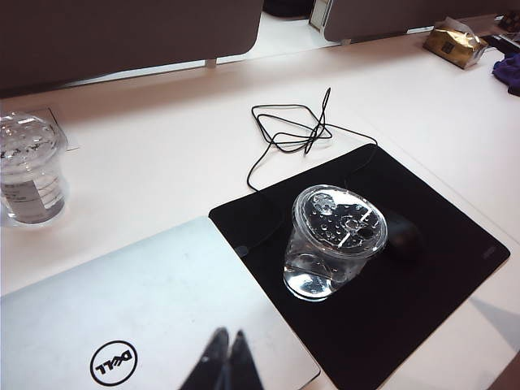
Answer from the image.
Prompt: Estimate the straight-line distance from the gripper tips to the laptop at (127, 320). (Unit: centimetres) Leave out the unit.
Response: 31.3

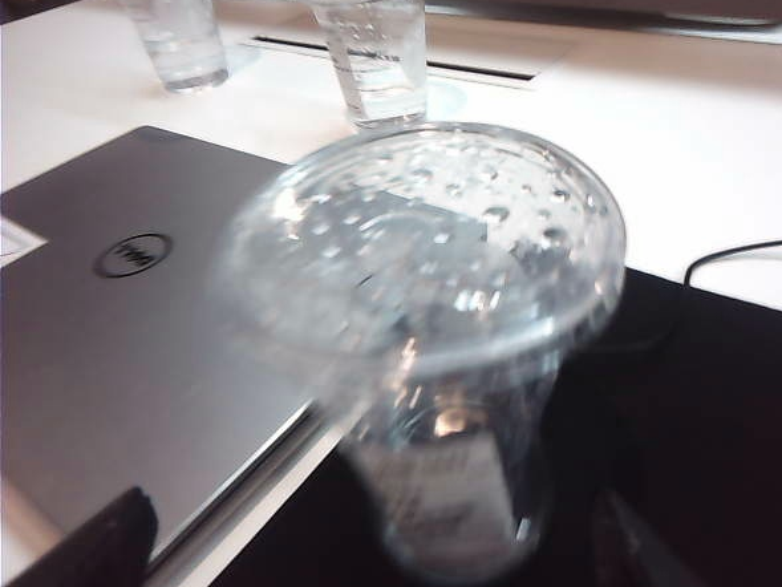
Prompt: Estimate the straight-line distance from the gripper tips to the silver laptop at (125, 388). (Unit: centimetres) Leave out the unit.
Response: 20.4

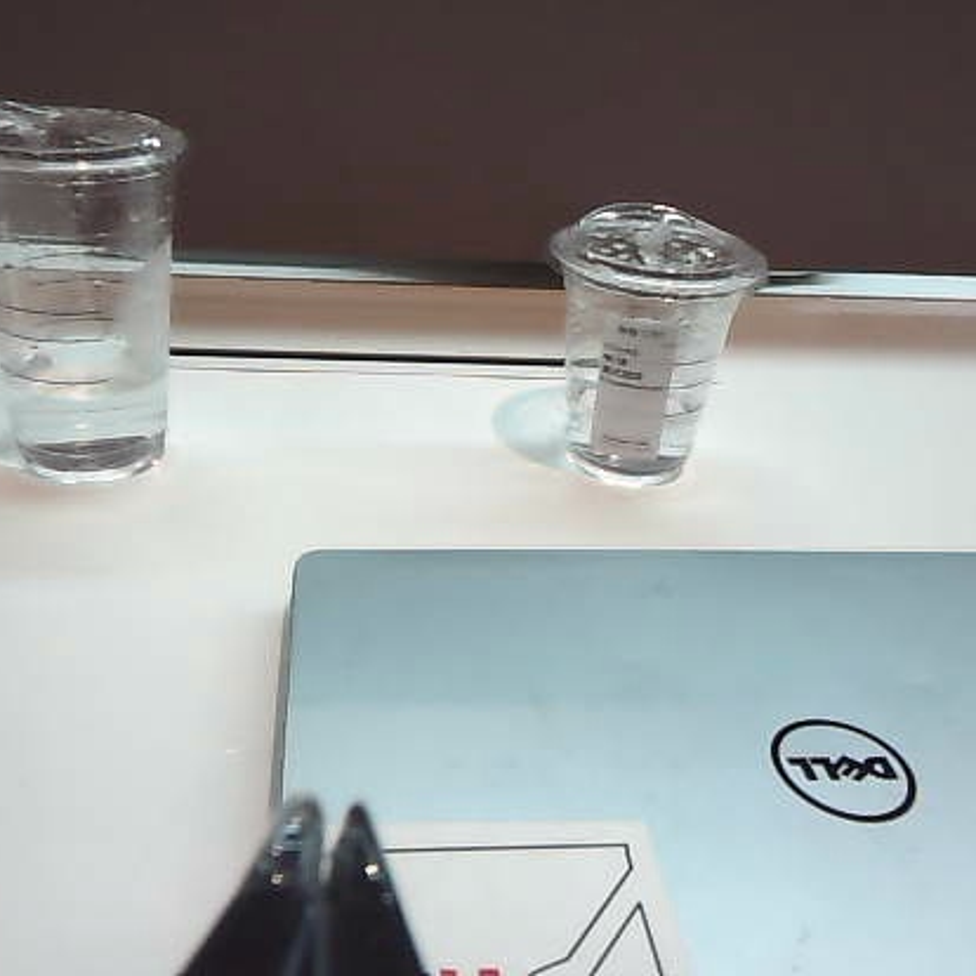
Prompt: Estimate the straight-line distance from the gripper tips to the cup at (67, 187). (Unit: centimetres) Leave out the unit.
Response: 35.7

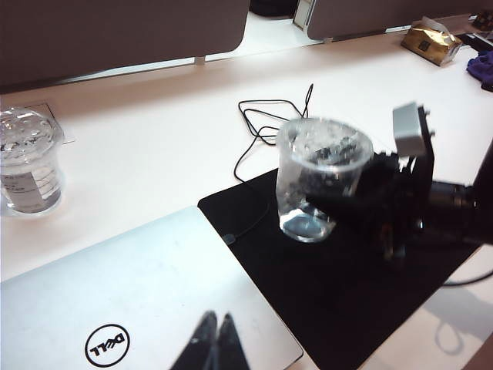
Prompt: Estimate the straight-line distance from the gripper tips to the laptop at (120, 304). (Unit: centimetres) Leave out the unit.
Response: 31.3

